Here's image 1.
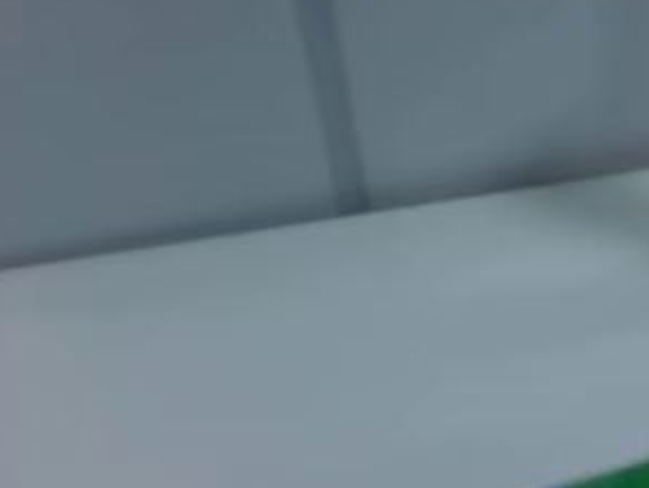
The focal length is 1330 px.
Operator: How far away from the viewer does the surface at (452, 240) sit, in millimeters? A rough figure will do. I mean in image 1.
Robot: 607 millimeters
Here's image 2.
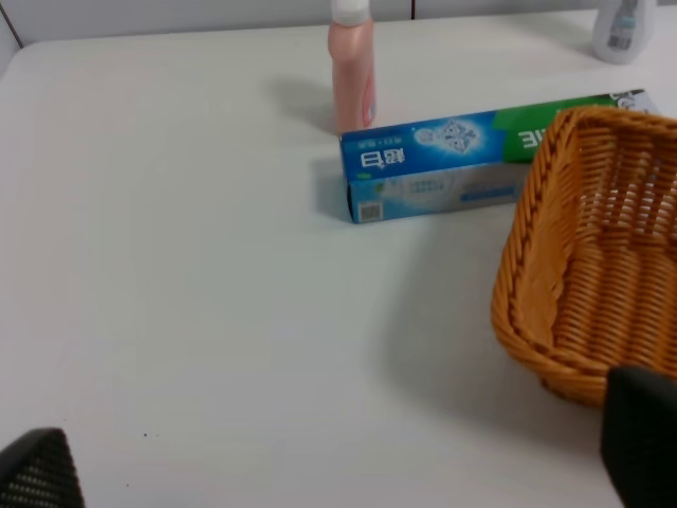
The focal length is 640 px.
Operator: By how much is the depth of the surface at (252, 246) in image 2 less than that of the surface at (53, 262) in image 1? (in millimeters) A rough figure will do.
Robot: 164 millimeters
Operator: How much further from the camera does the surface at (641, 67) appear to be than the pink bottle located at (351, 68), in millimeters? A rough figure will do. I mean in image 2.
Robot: 97 millimeters
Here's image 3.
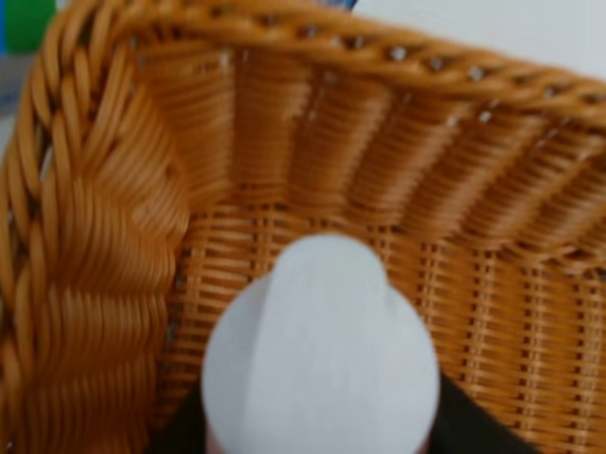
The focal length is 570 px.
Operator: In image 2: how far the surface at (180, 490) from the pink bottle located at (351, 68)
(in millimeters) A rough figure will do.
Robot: 319 millimeters
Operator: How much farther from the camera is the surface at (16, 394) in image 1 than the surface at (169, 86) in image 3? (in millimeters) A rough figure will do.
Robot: 419 millimeters
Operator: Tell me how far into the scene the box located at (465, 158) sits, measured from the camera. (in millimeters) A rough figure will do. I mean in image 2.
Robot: 450 millimeters
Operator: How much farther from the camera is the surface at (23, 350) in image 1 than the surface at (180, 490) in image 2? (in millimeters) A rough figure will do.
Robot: 226 millimeters
